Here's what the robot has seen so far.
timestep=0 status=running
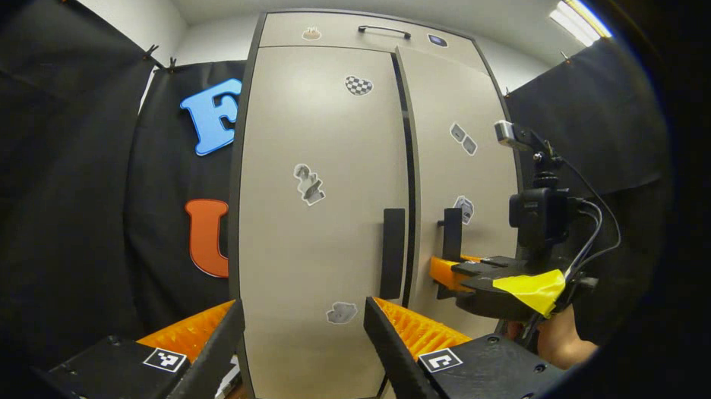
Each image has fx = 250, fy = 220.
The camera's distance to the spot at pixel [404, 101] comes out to 36.1 cm.
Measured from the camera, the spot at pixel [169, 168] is 62.9 cm away.
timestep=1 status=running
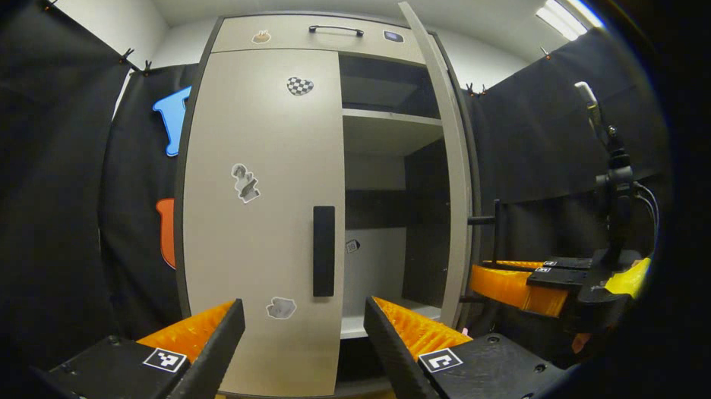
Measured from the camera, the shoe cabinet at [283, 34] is 34.8 cm away.
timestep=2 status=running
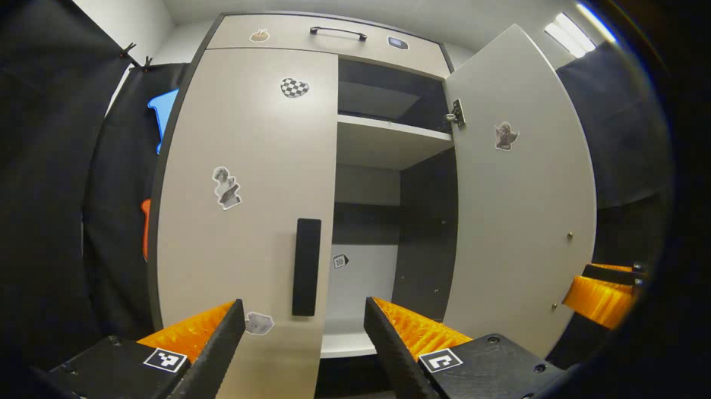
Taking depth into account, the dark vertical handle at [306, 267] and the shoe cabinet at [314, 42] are 42.0 cm apart.
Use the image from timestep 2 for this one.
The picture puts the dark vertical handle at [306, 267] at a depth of 26.7 cm.
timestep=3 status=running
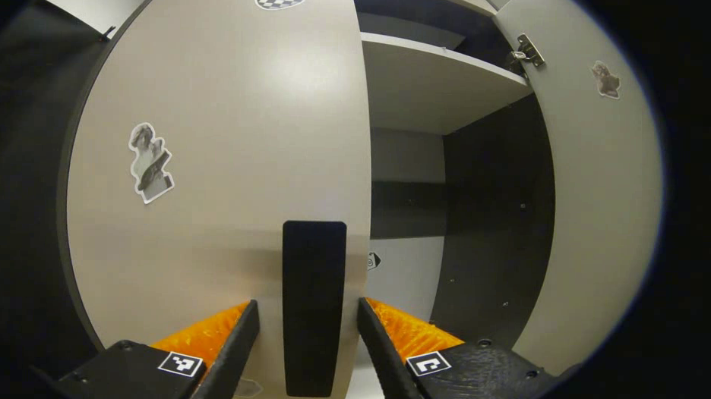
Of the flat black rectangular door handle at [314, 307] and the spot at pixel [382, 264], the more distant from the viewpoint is the spot at pixel [382, 264].
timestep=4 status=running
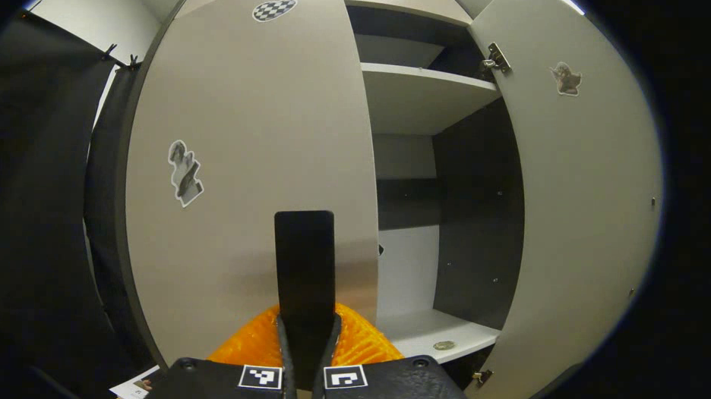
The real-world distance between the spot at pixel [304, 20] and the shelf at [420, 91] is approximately 17.5 cm.
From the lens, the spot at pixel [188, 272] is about 15.9 cm away.
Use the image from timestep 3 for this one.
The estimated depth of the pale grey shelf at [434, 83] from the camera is 24.4 cm.
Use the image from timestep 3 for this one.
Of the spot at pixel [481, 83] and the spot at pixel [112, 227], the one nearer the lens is the spot at pixel [112, 227].
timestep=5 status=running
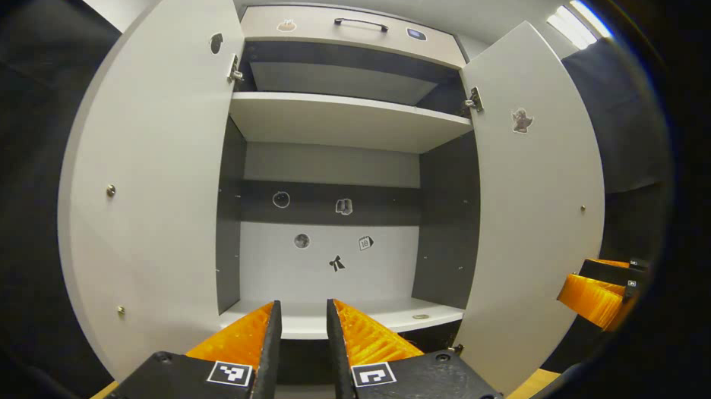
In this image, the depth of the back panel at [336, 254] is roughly 55.1 cm.
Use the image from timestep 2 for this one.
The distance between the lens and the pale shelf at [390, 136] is 41.0 cm.
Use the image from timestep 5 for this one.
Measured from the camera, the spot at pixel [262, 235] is 50.8 cm away.
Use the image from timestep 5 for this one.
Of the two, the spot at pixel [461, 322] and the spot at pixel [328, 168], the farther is the spot at pixel [328, 168].
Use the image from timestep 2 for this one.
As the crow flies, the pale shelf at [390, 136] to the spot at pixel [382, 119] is 25.6 cm.
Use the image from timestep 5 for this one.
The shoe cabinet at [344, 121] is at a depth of 38.8 cm.
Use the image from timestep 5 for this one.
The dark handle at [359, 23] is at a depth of 33.6 cm.
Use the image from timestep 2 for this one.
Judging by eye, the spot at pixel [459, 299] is 35.5 cm from the camera.
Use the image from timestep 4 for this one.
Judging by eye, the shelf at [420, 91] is 28.5 cm from the camera.
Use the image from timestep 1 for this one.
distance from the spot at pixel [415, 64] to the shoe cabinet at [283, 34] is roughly 27.1 cm
